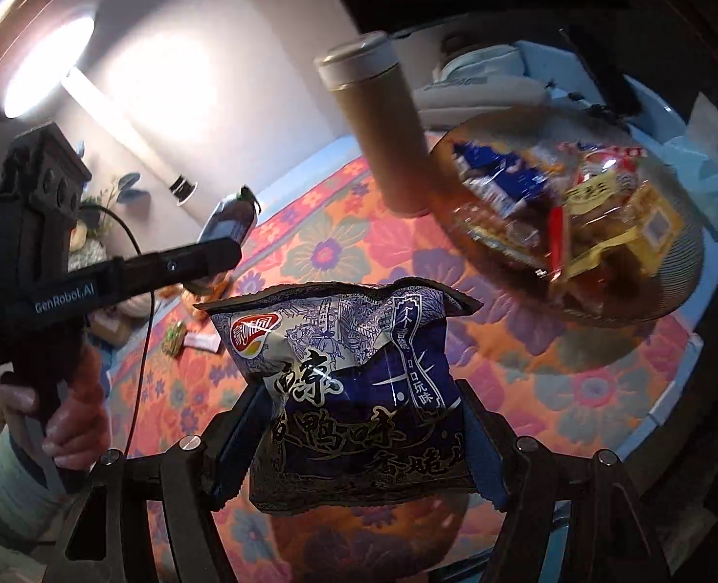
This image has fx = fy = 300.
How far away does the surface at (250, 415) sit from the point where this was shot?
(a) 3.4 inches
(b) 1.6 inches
(a)
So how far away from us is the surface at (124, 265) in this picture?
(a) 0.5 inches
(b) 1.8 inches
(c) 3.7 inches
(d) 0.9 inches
(c)
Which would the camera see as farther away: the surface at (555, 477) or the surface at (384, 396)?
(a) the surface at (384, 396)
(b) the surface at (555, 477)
(a)
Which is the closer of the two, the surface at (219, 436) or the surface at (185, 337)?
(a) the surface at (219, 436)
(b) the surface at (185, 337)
(a)
